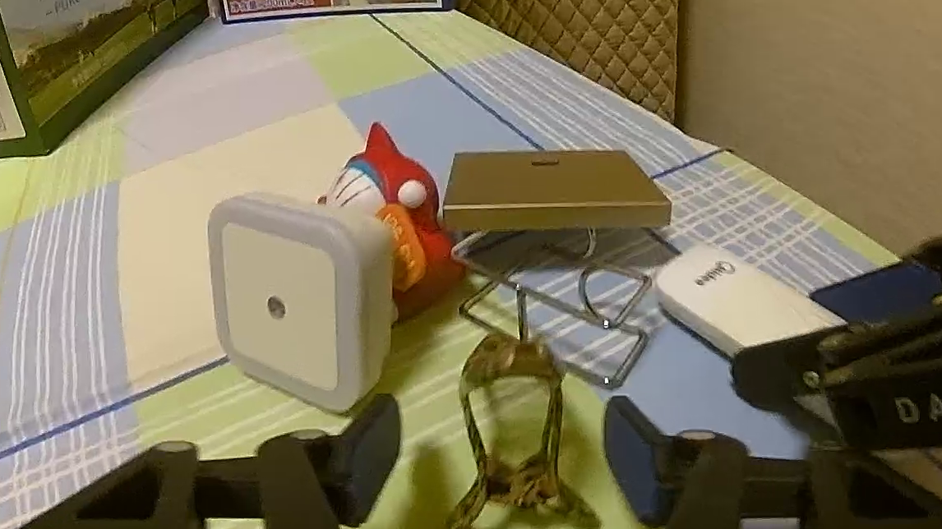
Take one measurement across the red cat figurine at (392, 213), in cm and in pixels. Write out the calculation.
Physical size: about 6.5 cm
Opposite edges: (354, 156), (446, 293)
Apparent size = sqrt((446 - 354)^2 + (293 - 156)^2) = 165 px
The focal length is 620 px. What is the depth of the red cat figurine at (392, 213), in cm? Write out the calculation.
Distance from the camera = focal length * physical size / apparent size = 620 * 6.5 / 165 = 24.4 cm
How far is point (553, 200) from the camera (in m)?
0.232
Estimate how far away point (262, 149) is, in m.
0.331
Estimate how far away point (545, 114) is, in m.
0.355
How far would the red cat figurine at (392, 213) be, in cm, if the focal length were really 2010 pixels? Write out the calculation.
Distance from the camera = focal length * physical size / apparent size = 2010 * 6.5 / 165 = 79.2 cm
